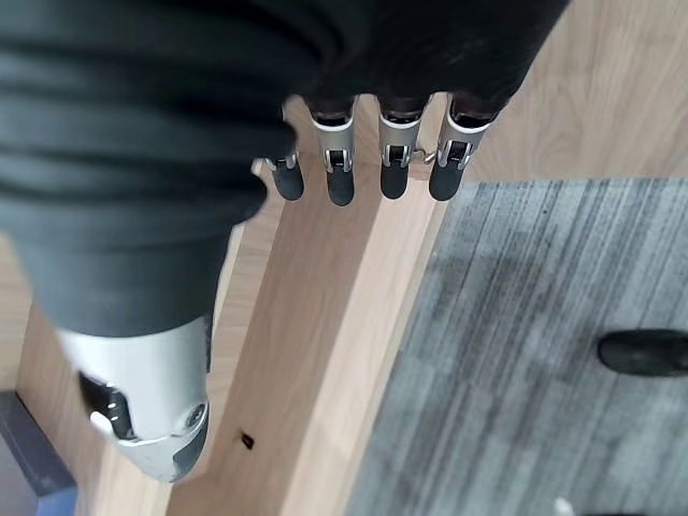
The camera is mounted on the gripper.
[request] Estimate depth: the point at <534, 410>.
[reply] 56.6 centimetres
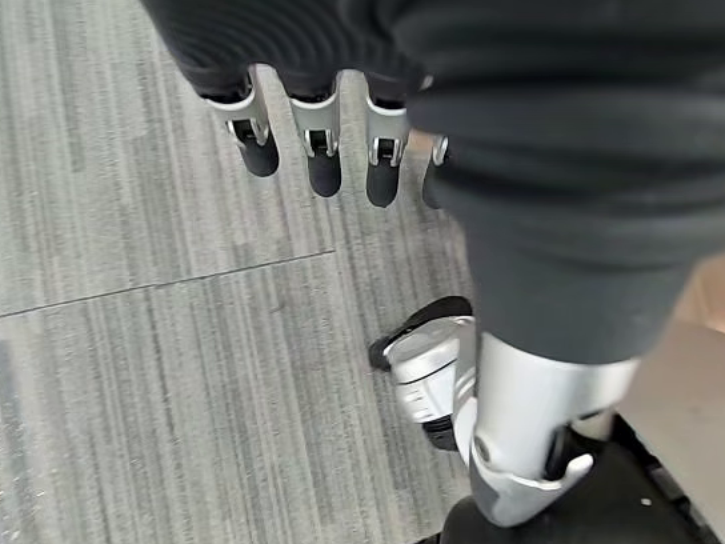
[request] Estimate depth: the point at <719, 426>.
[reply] 12.1 centimetres
